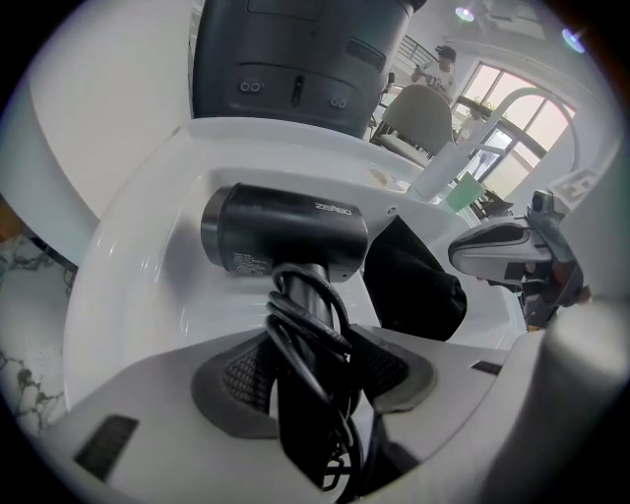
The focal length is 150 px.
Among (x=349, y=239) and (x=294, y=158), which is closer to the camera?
(x=349, y=239)

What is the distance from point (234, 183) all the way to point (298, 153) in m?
0.099

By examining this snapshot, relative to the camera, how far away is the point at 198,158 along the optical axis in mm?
129

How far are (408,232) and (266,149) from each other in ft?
0.851

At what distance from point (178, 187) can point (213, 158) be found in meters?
0.055

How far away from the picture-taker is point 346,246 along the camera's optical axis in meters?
0.112

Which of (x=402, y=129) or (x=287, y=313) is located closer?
(x=287, y=313)

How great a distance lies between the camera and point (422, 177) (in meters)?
0.225

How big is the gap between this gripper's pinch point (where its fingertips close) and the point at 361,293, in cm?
7.2

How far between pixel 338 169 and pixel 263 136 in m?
0.117

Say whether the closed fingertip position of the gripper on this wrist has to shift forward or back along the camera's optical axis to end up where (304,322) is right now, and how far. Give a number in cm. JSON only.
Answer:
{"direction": "back", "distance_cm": 2.1}

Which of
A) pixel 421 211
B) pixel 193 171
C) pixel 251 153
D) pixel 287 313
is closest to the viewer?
pixel 287 313

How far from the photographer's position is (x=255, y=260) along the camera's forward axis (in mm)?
109

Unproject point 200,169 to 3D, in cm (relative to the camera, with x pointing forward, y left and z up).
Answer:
(12.2, 11.6, 8.8)

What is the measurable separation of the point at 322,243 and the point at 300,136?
0.184 meters

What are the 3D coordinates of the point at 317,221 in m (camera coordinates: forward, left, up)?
(0.107, -0.005, 0.023)

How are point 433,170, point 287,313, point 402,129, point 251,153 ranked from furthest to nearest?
point 402,129
point 433,170
point 251,153
point 287,313

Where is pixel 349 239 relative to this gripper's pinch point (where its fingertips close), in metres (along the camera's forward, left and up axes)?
(0.001, -0.022, 0.064)

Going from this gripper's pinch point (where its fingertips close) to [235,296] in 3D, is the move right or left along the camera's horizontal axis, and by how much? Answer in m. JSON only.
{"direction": "left", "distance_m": 0.075}

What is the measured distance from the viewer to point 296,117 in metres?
0.313

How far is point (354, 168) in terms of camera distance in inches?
8.03

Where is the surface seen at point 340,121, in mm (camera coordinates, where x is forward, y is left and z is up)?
(348, -86, 391)

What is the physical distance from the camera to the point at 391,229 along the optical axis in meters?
0.249

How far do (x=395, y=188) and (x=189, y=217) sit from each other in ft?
0.934

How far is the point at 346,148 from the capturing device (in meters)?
0.208

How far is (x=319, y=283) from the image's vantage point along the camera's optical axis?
0.328 feet
